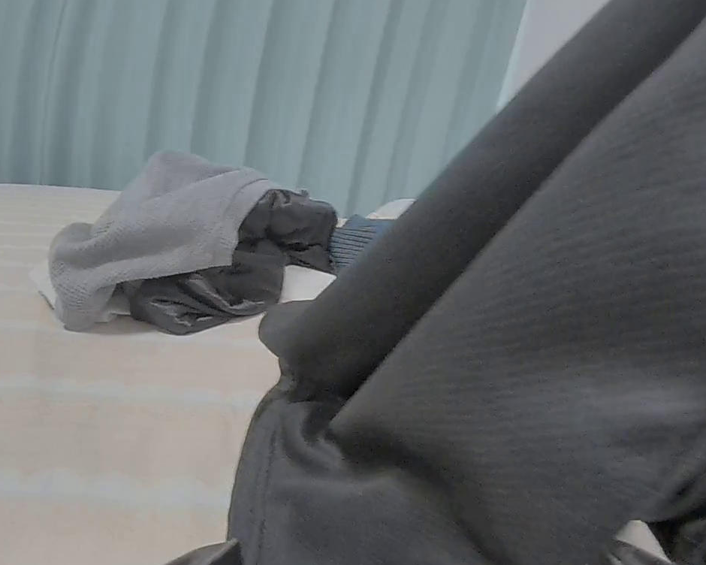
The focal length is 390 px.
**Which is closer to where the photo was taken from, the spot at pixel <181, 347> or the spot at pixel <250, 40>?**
The spot at pixel <181, 347>

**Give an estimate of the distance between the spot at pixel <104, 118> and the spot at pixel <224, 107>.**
About 45cm

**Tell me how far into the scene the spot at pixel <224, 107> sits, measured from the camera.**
About 135cm

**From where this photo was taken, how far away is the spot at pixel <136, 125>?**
About 132cm

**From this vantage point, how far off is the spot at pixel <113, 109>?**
About 129cm

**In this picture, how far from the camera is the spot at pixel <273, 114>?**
About 139cm

